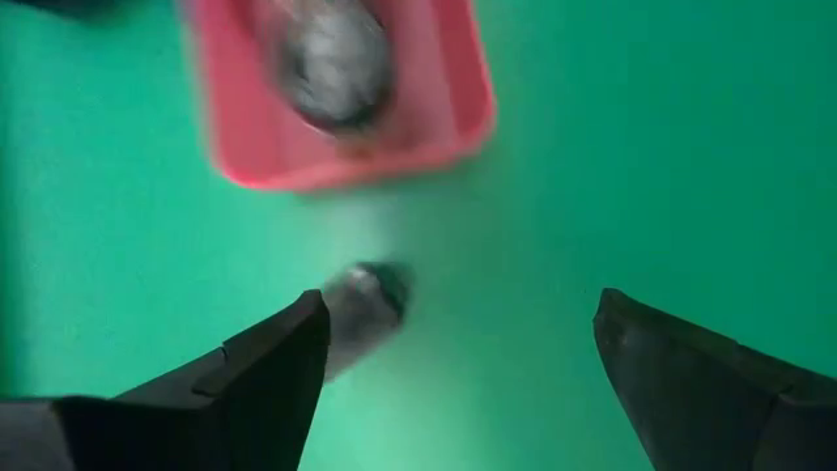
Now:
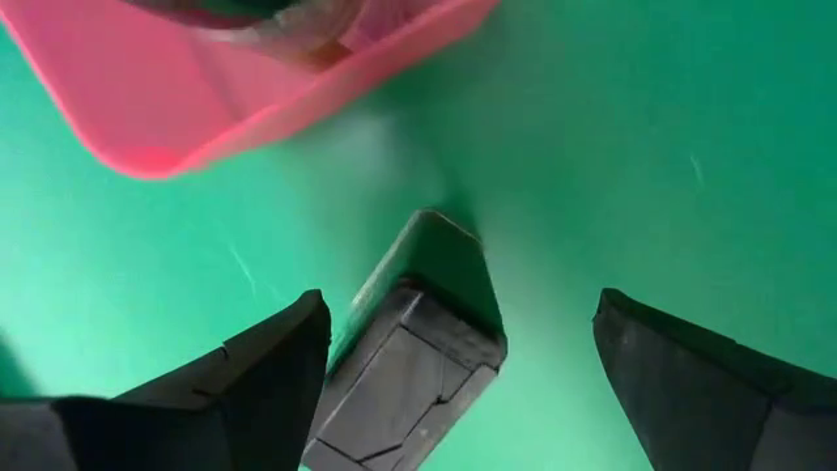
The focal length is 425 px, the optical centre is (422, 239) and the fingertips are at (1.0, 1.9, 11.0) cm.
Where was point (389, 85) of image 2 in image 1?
[388, 182]
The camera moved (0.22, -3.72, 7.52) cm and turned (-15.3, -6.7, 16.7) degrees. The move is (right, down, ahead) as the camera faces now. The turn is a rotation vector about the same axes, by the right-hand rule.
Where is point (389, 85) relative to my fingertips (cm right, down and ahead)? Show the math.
Same point in image 1: (388, 182)
Lens distortion: small
Corrected for the turn = (388, 182) rotated by (15.3, 6.7, -16.7) degrees = (403, 67)
Parallax in y = 67 − 85 = -18 px
Pixels from centre = 67 − 239 = -172 px
Depth = (focal length × move down − pixels from centre × move ahead) / parallax = (425 × (-3.72) − (-172) × 7.52) / (-18) = (-1581 − (-1293.44)) / (-18) = -287.56 / (-18) = 16.0 cm
Right of the camera = (x − centre x) × depth / focal length = (389 − 422) × 16.0 / 425 = -1.2 cm
Down from the camera = (y − centre y) × depth / focal length = (85 − 239) × 16.0 / 425 = -5.8 cm
From the fingertips = (right, down, depth) − fingertips = (-1.2, -5.8, 16.0) − (1.0, 1.9, 11.0) = (-2.2, -7.7, 5.0) cm
Would the fingertips close on that exact spot? no
